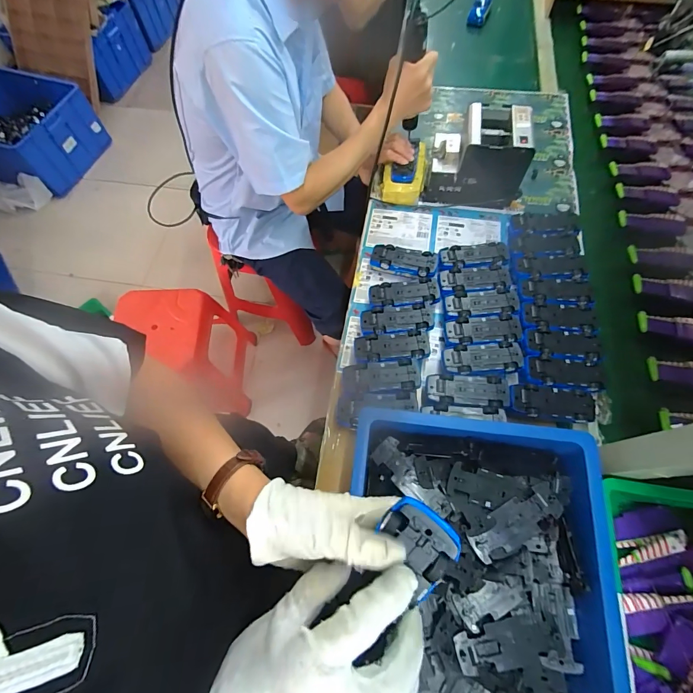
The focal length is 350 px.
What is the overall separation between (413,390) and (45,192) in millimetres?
2277

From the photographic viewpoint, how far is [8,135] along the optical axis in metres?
1.735

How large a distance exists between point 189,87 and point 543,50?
101.8cm

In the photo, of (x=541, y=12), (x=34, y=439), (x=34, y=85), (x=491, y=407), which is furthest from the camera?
(x=34, y=85)

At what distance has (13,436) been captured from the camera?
18.3 centimetres

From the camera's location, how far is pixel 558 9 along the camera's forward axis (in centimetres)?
107.3

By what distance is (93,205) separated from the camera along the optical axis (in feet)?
6.328

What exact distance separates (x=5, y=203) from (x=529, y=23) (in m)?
2.490

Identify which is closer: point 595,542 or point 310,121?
point 595,542

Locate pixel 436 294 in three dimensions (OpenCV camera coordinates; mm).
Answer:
(167, -96, 655)

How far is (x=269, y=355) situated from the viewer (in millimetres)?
1496

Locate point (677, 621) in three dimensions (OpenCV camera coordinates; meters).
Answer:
(0.412, 0.342, 0.440)

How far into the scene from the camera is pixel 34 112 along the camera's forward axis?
185.1 cm

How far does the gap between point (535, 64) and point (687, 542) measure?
1.220 meters

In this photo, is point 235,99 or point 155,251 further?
point 155,251

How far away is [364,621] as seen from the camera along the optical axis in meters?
0.215

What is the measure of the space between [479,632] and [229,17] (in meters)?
0.964

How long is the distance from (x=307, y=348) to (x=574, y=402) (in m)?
1.073

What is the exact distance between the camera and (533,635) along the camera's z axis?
43.5 cm

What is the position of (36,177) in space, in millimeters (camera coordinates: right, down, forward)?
(-1579, -861, 1801)

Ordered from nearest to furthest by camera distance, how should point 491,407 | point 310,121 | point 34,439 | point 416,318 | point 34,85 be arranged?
point 34,439
point 491,407
point 416,318
point 310,121
point 34,85

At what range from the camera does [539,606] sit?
449 millimetres

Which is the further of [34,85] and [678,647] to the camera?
[34,85]
